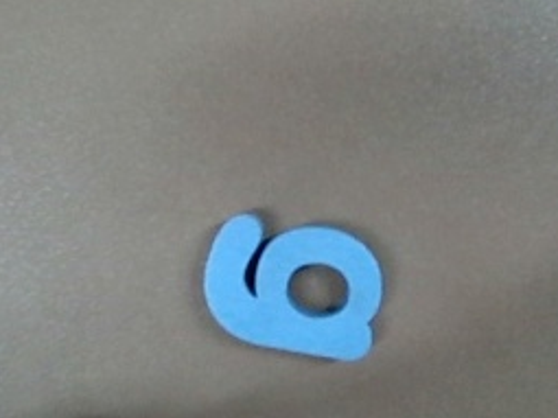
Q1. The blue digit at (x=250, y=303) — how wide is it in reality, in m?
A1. 0.023 m

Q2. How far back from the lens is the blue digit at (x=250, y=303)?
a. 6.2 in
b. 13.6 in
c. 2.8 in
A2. a. 6.2 in

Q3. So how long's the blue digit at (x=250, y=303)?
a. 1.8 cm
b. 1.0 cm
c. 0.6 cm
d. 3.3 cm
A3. d. 3.3 cm

